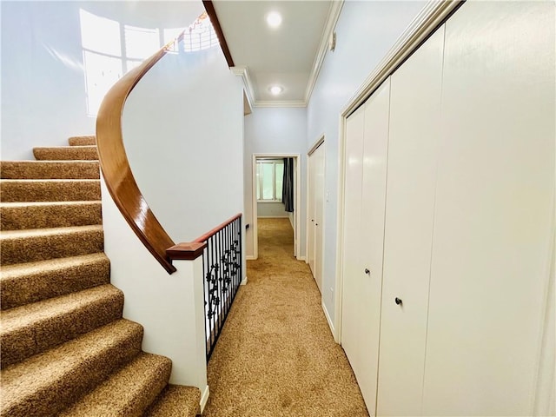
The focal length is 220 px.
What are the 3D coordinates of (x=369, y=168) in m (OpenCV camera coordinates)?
(0.56, -0.24, 1.34)

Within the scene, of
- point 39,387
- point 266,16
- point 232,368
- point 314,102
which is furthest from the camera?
point 314,102

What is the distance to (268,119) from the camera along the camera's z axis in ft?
13.2

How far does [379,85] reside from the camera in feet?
3.95

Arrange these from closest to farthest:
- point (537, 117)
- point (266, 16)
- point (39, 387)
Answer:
1. point (537, 117)
2. point (39, 387)
3. point (266, 16)

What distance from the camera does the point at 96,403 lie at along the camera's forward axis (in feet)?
3.36

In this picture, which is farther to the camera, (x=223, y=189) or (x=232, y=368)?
(x=223, y=189)

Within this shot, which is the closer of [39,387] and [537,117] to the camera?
[537,117]

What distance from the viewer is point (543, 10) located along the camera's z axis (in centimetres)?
44

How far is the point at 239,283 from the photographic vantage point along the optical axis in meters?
3.07

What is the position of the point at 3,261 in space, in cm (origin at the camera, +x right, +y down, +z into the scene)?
(-167, 32, 134)

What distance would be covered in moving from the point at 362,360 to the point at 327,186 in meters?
1.52

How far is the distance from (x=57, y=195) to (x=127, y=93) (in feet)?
3.56

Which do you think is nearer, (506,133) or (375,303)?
(506,133)

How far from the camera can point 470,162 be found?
25.0 inches

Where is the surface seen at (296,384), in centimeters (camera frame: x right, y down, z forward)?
(13, 122, 154)

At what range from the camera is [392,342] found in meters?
1.08

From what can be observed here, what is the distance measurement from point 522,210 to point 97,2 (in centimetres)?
517

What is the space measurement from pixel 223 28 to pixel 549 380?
2975 millimetres

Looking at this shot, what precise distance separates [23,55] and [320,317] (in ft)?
14.2

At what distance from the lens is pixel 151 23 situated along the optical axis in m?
3.52

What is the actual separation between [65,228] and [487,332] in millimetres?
2384

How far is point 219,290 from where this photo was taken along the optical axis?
227cm
